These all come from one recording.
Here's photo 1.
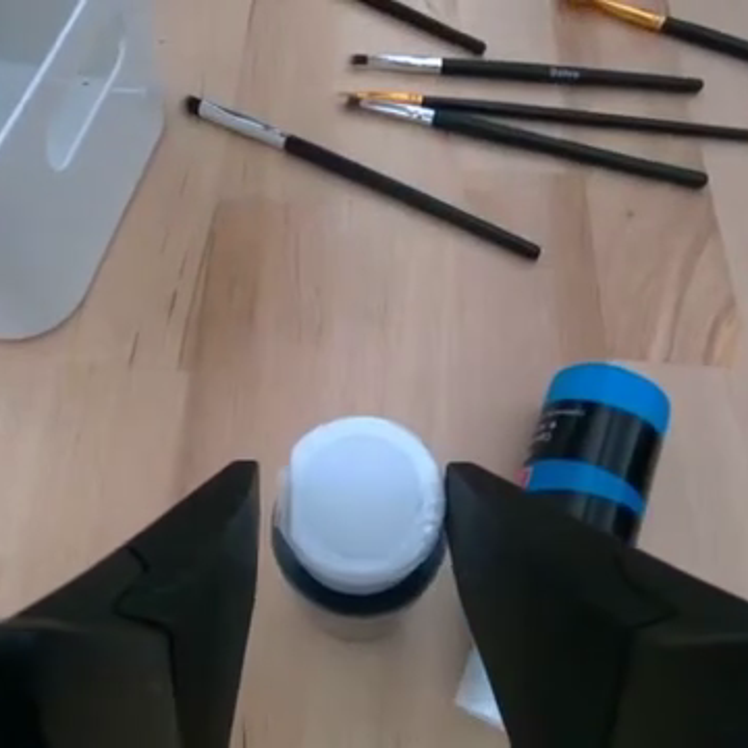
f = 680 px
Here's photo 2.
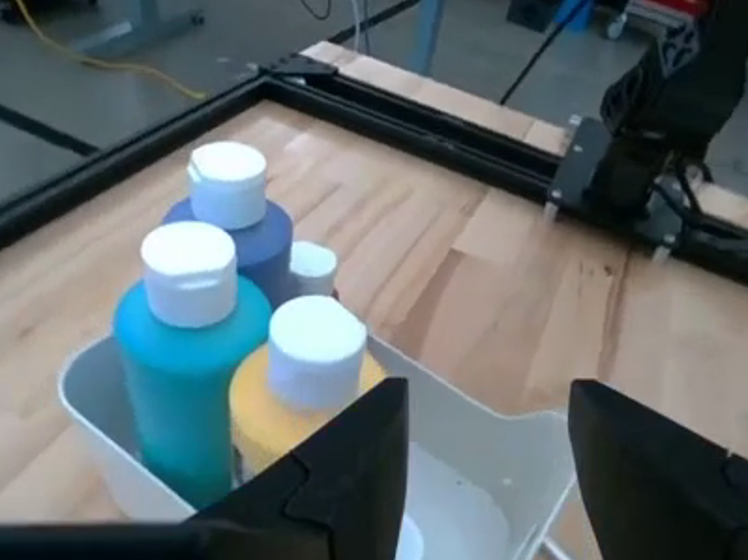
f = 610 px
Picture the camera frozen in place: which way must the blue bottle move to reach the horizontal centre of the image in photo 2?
right
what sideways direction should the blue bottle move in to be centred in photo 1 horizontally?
left
